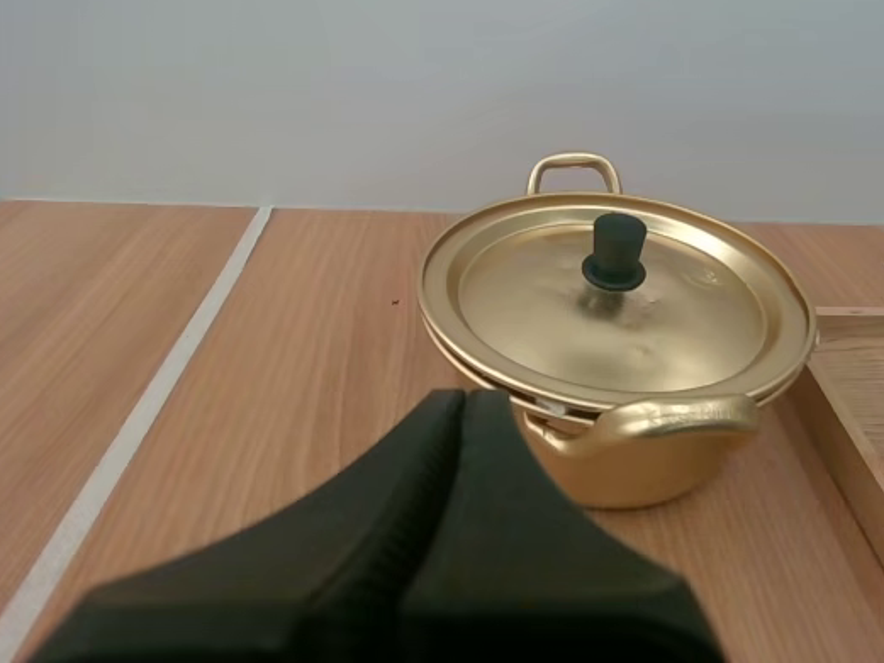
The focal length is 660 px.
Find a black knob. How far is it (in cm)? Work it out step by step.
Pixel: (613, 268)
Opposite edges: (614, 212), (614, 290)
Apparent size = 290 - 212 = 78 px
Actual size ≈ 3.3 cm
Distance from the camera = focal length × actual size / apparent size = 660 × 3.3 / 78 = 27.9 cm
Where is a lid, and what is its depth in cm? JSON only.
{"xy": [593, 302], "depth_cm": 27.0}
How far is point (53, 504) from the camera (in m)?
0.257
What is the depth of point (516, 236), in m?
0.328
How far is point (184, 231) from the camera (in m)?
0.441
